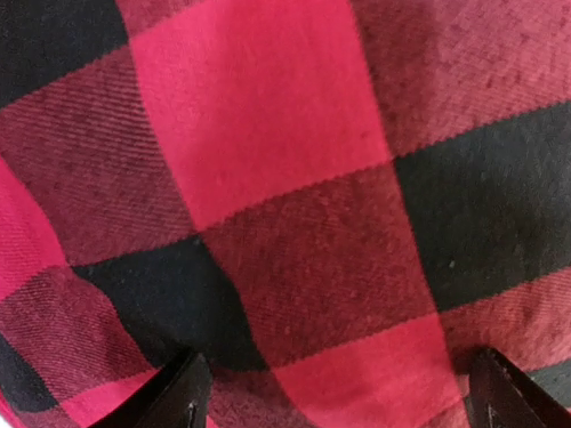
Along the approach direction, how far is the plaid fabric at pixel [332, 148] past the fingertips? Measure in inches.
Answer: 0.2
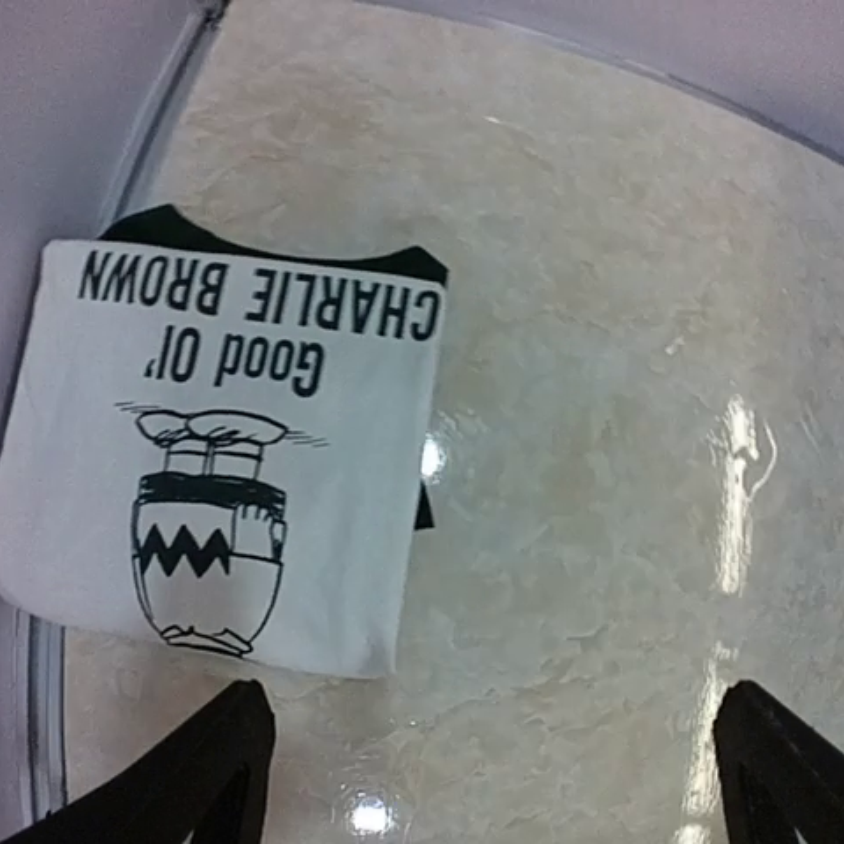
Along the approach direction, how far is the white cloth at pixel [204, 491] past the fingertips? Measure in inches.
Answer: 6.6
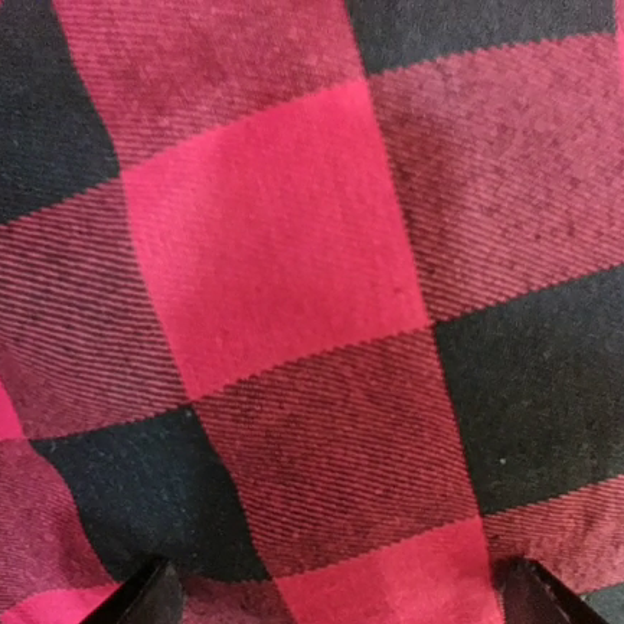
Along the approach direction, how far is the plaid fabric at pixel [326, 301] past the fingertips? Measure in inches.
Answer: 0.4
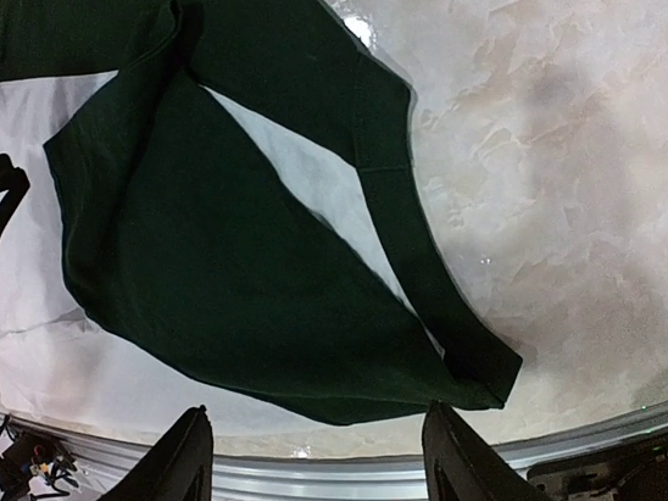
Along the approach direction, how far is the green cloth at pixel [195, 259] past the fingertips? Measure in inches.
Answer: 6.0
